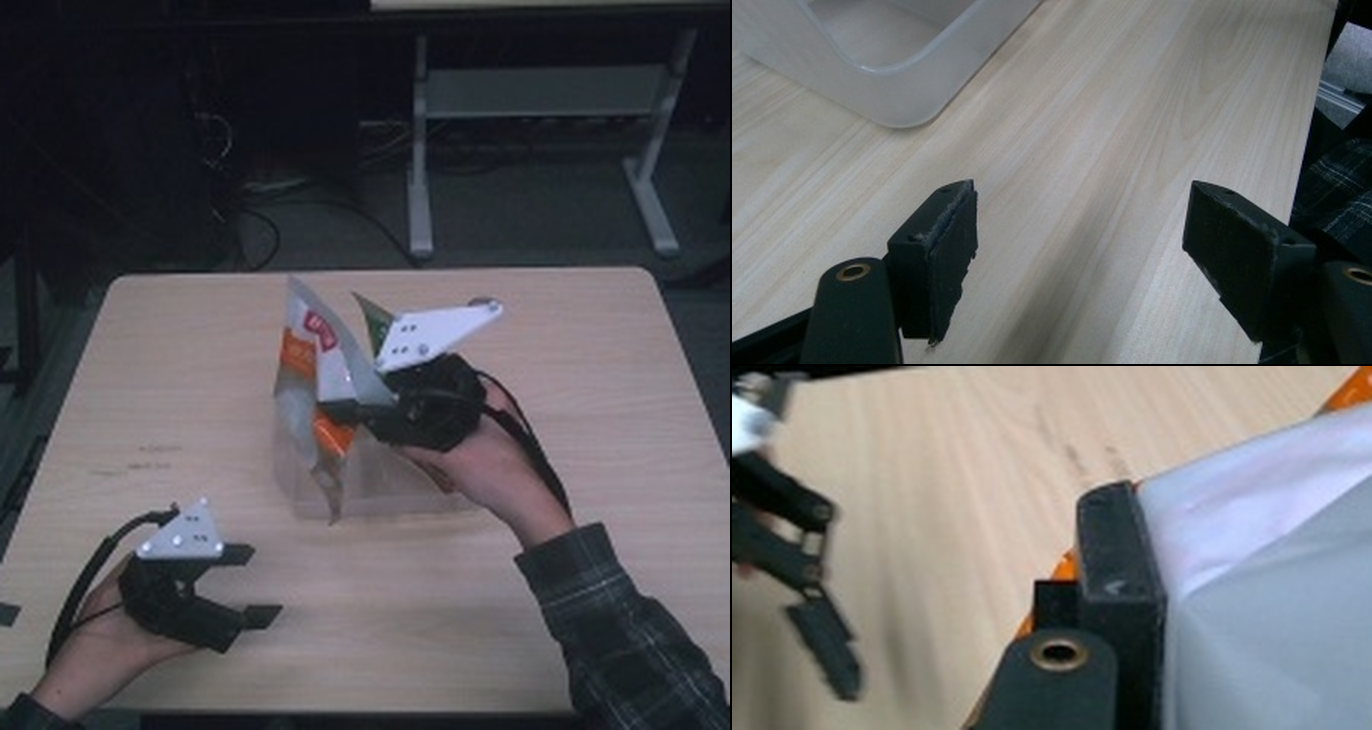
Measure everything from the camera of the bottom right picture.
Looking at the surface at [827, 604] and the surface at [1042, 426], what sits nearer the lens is the surface at [827, 604].
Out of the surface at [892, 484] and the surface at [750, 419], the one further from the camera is the surface at [892, 484].
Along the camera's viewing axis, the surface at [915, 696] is 0.32 metres out.
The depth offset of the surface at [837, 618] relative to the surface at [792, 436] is -0.18 metres.
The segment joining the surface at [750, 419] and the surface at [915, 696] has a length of 0.17 metres.
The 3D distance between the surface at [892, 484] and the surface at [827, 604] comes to 0.17 metres.
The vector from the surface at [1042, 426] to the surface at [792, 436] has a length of 0.16 metres.
